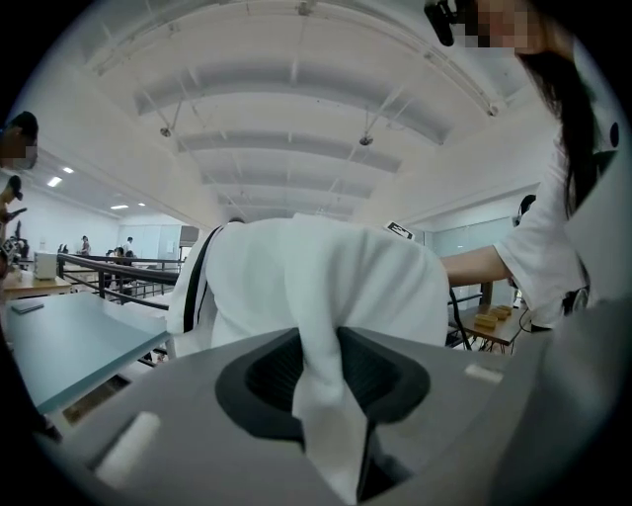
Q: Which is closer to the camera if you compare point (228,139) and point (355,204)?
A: point (228,139)
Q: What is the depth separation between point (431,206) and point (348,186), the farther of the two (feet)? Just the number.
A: 6.1
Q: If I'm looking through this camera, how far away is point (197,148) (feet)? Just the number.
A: 8.4
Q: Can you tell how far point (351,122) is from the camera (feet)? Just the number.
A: 7.5
